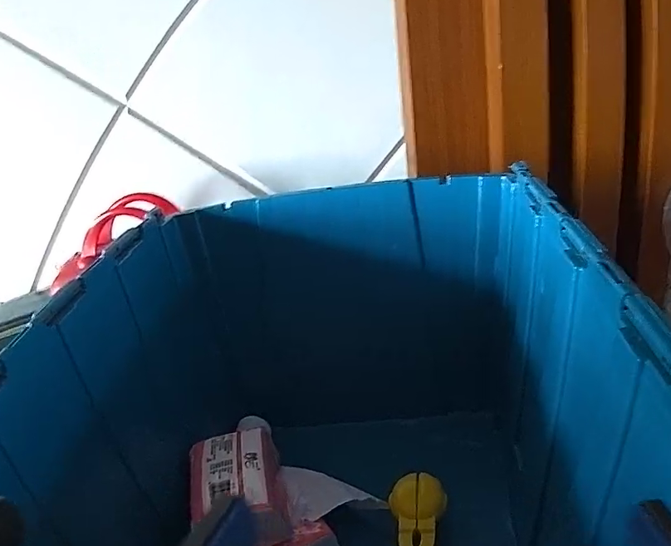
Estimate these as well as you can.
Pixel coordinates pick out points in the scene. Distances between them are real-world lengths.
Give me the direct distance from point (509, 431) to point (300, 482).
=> 21.6 cm.
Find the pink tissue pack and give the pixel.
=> (230, 477)
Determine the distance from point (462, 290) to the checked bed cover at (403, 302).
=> I can't see the checked bed cover here.
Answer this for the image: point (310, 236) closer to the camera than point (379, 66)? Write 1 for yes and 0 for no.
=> 1
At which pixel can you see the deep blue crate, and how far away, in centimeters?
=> (611, 397), 22.2 cm
